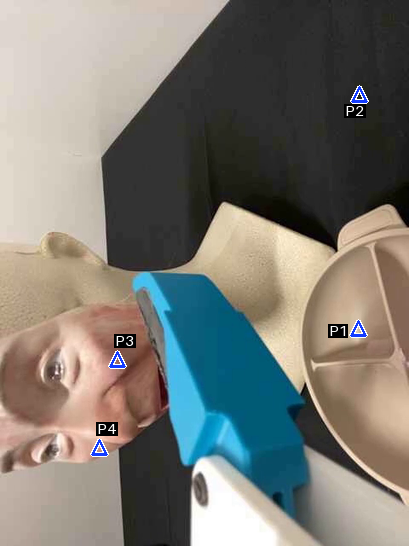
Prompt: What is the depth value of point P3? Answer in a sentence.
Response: Point P3 sits 22.8 centimeters from the camera.

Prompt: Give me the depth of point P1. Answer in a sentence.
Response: The z-distance from the camera to point P1 is 31.4 centimeters.

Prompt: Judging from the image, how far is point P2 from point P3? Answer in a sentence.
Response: The distance of point P2 from point P3 is about 29.0 centimeters.

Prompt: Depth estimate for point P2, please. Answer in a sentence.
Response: The depth of point P2 is 31.5 centimeters.

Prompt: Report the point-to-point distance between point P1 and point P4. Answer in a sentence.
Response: Point P1 and point P4 are 22.3 centimeters apart.

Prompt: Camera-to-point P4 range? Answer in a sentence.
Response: Seen from the camera, point P4 lies at a depth of 24.2 centimeters.

